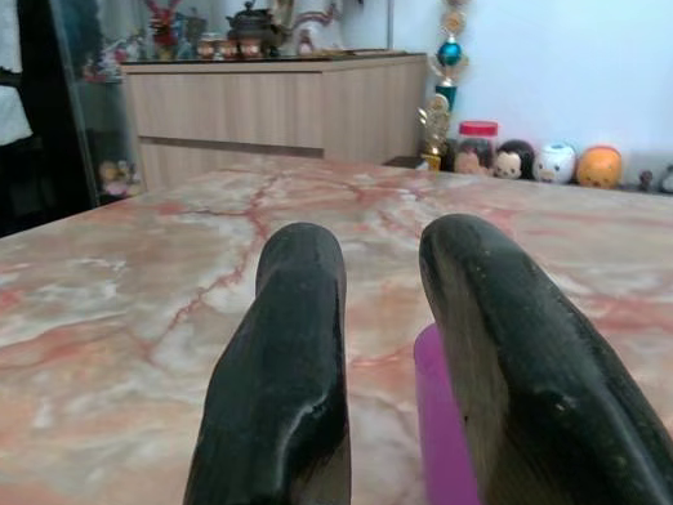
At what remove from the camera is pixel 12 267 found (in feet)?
1.70

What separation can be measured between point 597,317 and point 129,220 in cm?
53.9

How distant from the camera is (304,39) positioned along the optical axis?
1316 millimetres

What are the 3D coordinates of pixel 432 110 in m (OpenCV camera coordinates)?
(0.263, -0.393, 1.422)

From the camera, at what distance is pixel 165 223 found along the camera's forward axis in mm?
636

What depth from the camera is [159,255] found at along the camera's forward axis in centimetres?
53.9

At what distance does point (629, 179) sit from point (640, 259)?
0.96m

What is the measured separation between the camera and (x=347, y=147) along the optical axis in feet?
3.75

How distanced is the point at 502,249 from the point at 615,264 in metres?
0.49

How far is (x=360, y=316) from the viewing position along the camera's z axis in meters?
0.41

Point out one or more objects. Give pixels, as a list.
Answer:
- small purple cup (442, 441)

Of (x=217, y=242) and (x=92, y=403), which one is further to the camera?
(x=217, y=242)

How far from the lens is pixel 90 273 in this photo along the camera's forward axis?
50.0 cm

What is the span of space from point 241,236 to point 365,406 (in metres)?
0.33

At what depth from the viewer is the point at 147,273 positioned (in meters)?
0.50

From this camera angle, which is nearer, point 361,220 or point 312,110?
point 361,220

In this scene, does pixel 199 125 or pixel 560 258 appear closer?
pixel 560 258

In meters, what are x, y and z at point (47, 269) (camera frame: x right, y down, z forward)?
(-0.291, 0.017, 0.509)
